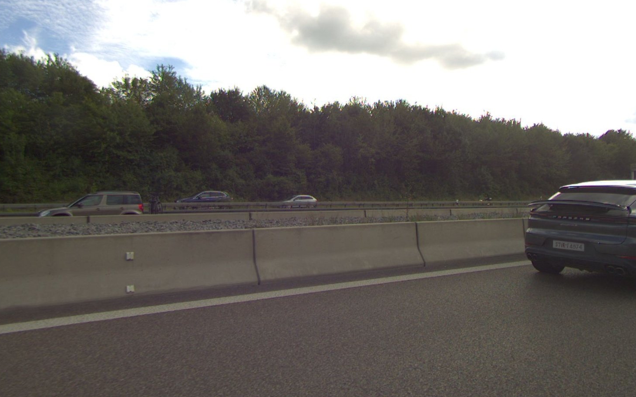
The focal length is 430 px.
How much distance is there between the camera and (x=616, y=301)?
5.72 m

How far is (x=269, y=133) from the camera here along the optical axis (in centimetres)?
6187

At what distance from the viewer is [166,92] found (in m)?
55.6

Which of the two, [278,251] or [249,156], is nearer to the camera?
[278,251]

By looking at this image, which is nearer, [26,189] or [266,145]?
[26,189]

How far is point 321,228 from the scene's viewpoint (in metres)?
7.36

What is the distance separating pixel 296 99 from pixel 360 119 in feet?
36.8

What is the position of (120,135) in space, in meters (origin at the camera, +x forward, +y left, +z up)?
(46.04, 21.75, 6.71)

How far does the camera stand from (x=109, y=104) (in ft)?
154

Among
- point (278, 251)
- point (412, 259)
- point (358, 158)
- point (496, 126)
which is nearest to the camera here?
point (278, 251)

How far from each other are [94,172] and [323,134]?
33.5m

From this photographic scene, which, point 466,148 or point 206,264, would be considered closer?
point 206,264

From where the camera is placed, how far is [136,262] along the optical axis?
5643 millimetres

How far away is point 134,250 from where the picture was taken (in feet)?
18.6

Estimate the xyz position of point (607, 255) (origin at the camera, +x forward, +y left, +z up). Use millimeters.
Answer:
(5623, -3638, -678)

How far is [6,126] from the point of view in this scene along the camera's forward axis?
40367 mm

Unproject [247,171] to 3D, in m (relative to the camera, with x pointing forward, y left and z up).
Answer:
(53.00, 8.75, 3.27)

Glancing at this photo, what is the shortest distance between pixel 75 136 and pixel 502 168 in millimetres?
70123

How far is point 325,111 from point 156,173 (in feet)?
103

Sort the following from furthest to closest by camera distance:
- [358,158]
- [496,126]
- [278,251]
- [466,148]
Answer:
[496,126] > [466,148] > [358,158] > [278,251]

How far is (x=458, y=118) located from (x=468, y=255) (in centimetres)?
7997

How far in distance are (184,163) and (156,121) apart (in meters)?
5.92

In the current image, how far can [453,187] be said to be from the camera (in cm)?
7262
